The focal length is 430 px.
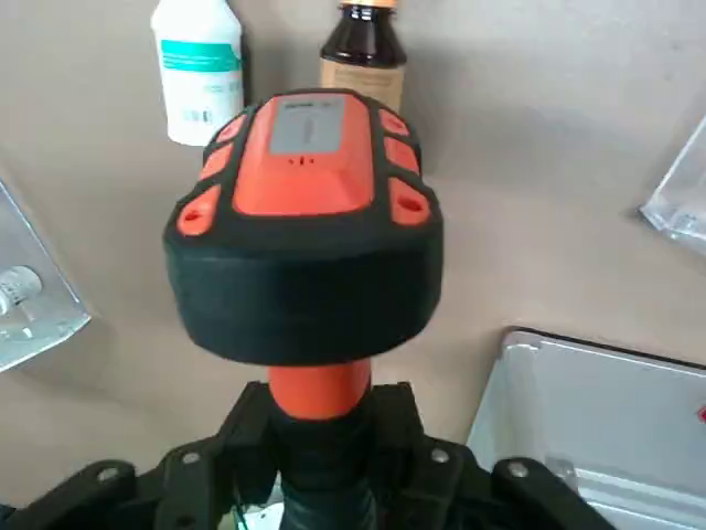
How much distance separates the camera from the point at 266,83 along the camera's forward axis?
0.258 m

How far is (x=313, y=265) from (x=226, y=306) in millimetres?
18

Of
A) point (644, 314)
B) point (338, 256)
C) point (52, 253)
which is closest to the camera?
point (338, 256)

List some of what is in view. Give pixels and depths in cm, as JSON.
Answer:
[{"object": "brown bottle", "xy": [363, 61], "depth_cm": 20.5}, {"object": "white bottle", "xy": [200, 65], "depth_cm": 22.2}, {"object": "scanner", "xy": [305, 226], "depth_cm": 7.8}]

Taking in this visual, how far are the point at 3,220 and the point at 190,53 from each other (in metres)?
0.272

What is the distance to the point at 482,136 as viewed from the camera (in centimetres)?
24.6

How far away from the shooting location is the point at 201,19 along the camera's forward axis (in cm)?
21.3

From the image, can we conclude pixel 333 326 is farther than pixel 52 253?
No

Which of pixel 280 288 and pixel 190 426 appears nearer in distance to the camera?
pixel 280 288

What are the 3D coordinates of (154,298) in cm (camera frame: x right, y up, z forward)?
(-17.6, -2.5, 37.2)

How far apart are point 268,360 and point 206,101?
0.642 ft

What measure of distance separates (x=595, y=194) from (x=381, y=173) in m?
0.207

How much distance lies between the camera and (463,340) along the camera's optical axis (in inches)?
12.66

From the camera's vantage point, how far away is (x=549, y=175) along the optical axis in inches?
9.78

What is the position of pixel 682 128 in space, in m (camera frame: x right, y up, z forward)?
(0.171, 0.074, 0.222)

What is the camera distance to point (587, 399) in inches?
9.90

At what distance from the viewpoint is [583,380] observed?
0.867 ft

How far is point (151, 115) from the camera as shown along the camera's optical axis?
28.5 cm
